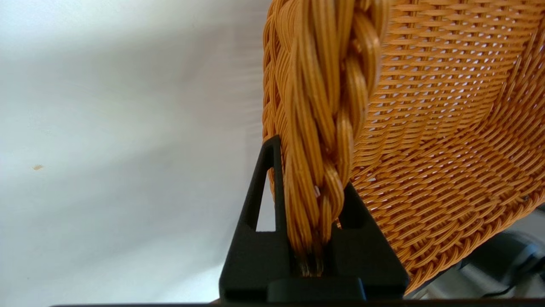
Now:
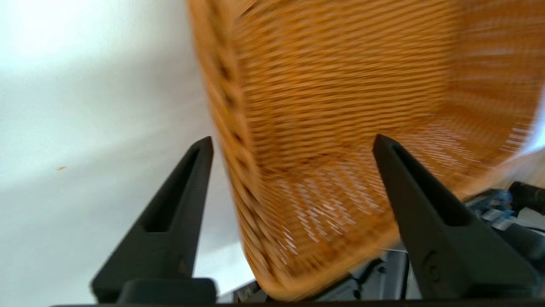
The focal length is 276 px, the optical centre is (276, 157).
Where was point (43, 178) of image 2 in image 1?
[14, 179]
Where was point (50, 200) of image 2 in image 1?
[22, 204]
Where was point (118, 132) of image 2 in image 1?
[105, 129]
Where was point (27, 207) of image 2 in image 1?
out of view
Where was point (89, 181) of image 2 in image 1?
[70, 183]
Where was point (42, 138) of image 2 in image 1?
[13, 134]
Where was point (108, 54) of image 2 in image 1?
[96, 39]
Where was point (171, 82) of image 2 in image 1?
[168, 74]
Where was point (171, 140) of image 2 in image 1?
[165, 140]
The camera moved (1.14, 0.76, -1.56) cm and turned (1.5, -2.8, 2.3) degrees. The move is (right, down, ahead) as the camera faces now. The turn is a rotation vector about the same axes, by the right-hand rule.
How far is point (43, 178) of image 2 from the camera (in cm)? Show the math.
In image 1: (14, 179)
Lens distortion: small
Corrected for the turn = (14, 179) rotated by (-1.5, 2.8, -2.3) degrees = (39, 195)
Shift in y = 195 - 178 = 17 px
Pixels from centre = 195 - 157 = 38 px
Depth = (focal length * move down - pixels from centre * move ahead) / shift = (276 * 0.76 - 38 * (-1.56)) / 17 = (209.76 - (-59.28)) / 17 = 269.04 / 17 = 15.8 cm
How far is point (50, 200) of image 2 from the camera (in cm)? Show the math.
In image 1: (22, 204)
Lens distortion: small
Corrected for the turn = (22, 204) rotated by (-1.5, 2.8, -2.3) degrees = (47, 219)
Shift in y = 219 - 200 = 19 px
Pixels from centre = 219 - 157 = 62 px
Depth = (focal length * move down - pixels from centre * move ahead) / shift = (276 * 0.76 - 62 * (-1.56)) / 19 = (209.76 - (-96.72)) / 19 = 306.48 / 19 = 16.1 cm
